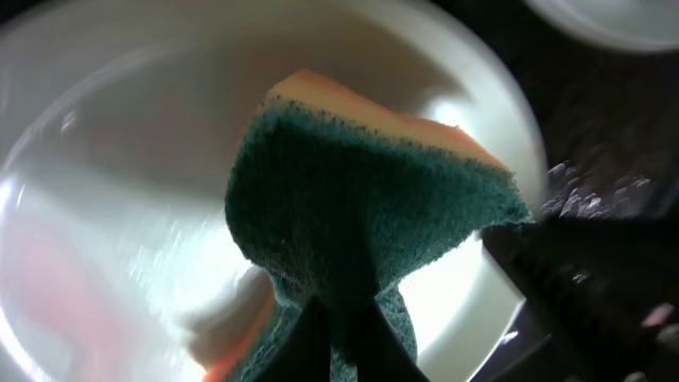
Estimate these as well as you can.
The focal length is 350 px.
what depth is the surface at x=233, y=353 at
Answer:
Estimated at 12.4 cm.
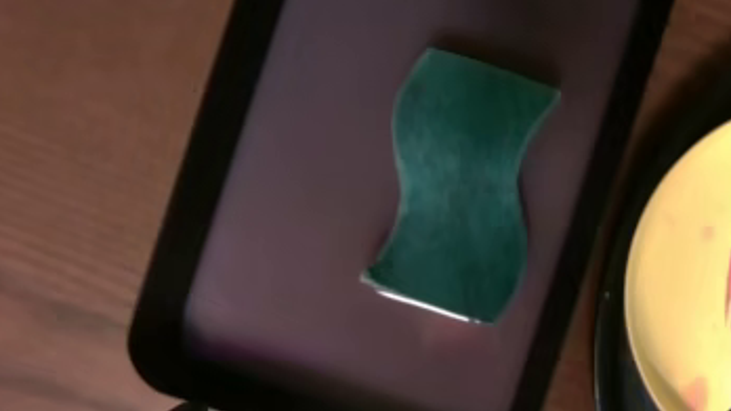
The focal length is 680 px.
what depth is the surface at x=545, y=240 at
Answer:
Estimated at 33.1 cm.
